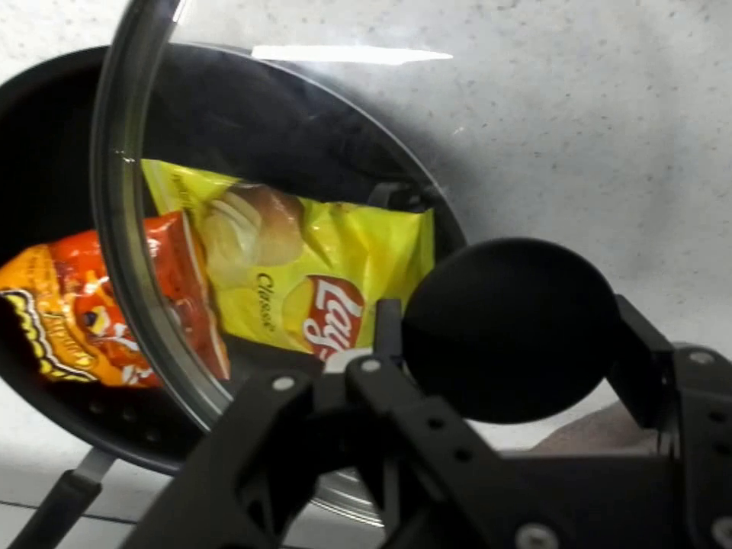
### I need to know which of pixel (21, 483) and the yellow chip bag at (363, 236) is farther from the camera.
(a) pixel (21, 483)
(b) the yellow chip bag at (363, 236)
(a) pixel (21, 483)

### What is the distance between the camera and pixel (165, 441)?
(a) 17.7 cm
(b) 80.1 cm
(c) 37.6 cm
(c) 37.6 cm

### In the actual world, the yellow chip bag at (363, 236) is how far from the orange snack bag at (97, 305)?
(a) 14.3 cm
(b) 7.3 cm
(a) 14.3 cm

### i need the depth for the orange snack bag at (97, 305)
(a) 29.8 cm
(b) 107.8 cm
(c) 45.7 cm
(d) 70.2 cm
(a) 29.8 cm

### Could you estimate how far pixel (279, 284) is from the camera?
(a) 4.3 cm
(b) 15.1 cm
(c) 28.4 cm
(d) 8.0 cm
(c) 28.4 cm

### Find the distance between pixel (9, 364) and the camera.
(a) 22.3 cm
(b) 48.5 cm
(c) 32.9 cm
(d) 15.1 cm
(c) 32.9 cm

